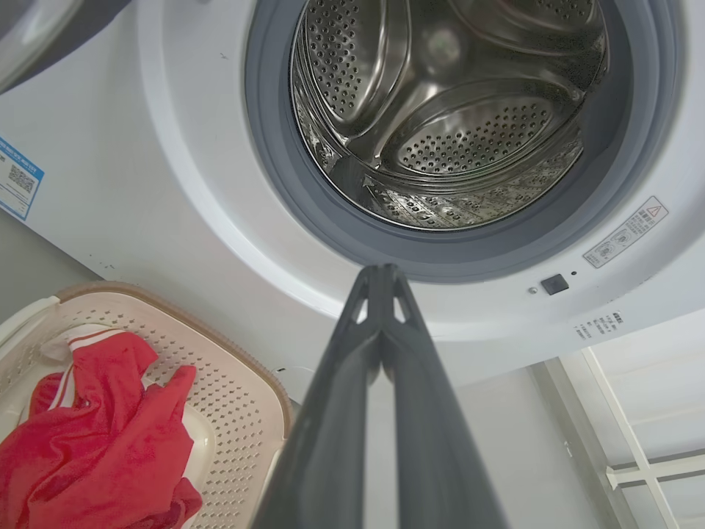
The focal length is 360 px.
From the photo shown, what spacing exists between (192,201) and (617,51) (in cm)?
39.7

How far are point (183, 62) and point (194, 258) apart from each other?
0.213 meters

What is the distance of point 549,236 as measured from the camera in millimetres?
341

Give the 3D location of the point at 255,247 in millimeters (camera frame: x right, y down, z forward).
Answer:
(-111, -20, 432)

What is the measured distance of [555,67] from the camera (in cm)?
57.9

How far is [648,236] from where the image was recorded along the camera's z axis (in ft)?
1.035

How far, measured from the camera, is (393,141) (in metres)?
0.733

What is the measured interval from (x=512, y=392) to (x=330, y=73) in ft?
3.903

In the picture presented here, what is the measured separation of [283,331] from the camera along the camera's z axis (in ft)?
1.634

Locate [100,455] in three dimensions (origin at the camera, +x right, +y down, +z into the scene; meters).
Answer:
(-0.242, 0.184, 0.368)

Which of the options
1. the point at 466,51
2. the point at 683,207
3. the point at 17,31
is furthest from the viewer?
the point at 466,51

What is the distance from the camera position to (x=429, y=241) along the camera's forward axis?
43.6 cm

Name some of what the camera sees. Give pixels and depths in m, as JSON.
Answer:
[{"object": "clothes", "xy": [96, 440], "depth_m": 0.376}]

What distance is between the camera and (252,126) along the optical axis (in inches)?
13.25

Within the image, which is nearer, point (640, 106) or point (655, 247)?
point (640, 106)

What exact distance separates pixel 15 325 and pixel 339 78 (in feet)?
1.945

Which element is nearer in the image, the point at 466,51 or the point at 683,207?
the point at 683,207

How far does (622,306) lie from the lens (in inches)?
13.85
